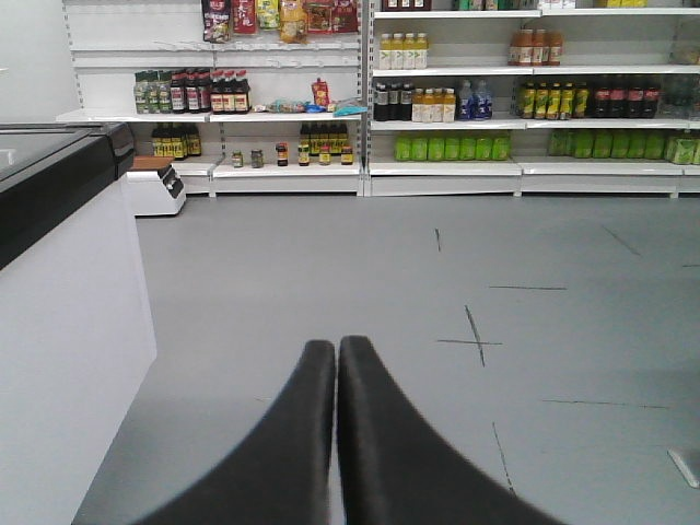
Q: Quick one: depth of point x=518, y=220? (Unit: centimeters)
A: It's about 280.7 centimeters away.
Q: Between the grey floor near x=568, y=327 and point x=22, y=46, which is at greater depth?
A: Probably point x=22, y=46.
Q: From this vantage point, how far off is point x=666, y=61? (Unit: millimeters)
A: It's about 3222 millimeters away.
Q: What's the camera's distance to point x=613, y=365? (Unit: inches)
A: I'd estimate 64.9 inches.
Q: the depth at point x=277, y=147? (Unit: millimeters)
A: Close to 3220 millimeters.
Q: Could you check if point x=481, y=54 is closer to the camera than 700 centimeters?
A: yes
